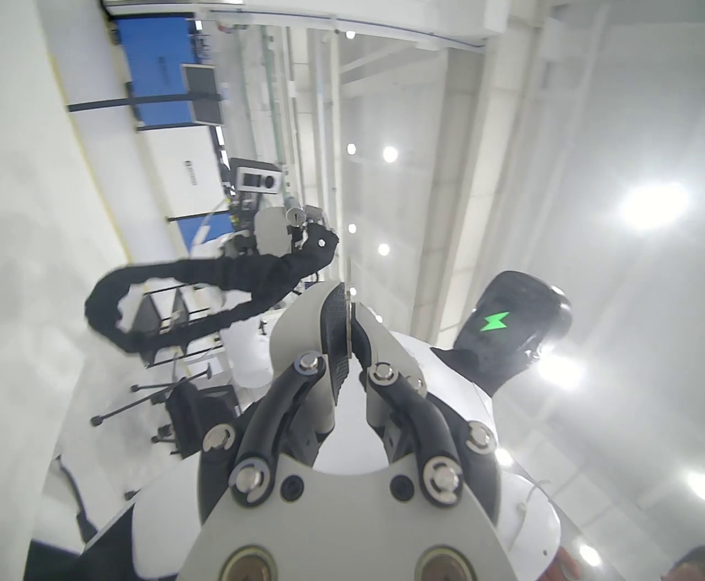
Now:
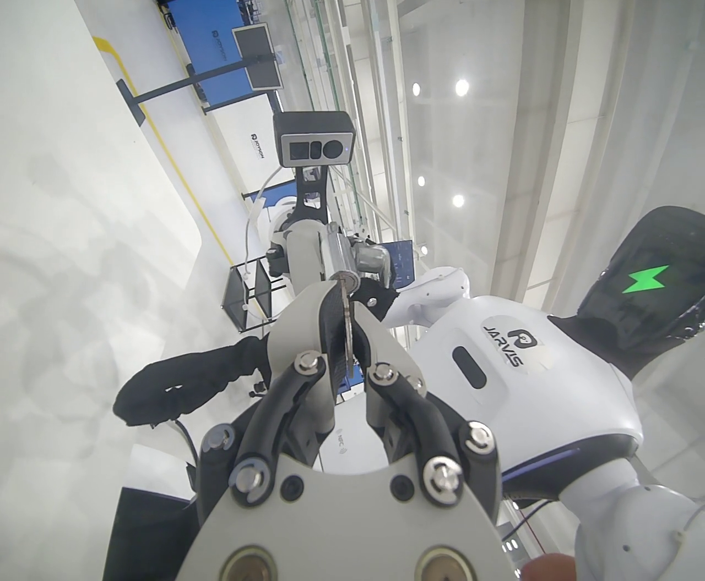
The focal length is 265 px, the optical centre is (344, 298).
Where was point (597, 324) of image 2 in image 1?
[466, 354]
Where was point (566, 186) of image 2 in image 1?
[467, 245]
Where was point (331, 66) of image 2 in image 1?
[275, 113]
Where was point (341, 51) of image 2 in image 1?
[285, 102]
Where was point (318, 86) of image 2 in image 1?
[260, 128]
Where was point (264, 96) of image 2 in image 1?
[204, 127]
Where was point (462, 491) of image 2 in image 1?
on the gripper
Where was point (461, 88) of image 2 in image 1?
[389, 155]
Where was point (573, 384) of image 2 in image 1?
[441, 398]
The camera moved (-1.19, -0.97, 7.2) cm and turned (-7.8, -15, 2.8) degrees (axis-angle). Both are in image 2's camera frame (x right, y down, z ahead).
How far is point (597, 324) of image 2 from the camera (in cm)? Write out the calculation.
Match in image 1: (466, 354)
Lens distortion: too large to triangulate
Depth by eye ≈ 39.9 cm
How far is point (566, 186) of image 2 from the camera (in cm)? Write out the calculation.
Match in image 1: (467, 245)
Lens distortion: too large to triangulate
Depth by eye ≈ 255.7 cm
